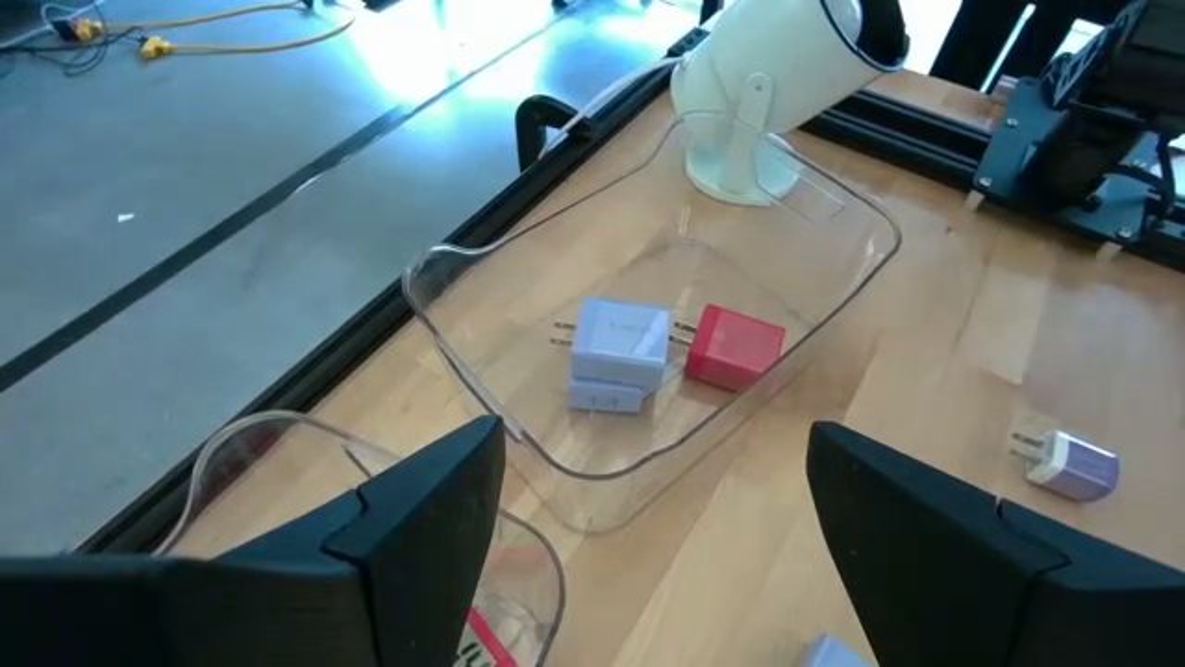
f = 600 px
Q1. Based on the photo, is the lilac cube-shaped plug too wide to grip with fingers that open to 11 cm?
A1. nope

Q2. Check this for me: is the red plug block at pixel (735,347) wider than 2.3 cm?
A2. yep

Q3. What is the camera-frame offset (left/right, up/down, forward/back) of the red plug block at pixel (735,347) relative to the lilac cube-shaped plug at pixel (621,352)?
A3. right 7.5 cm; up 0.3 cm; forward 3.3 cm

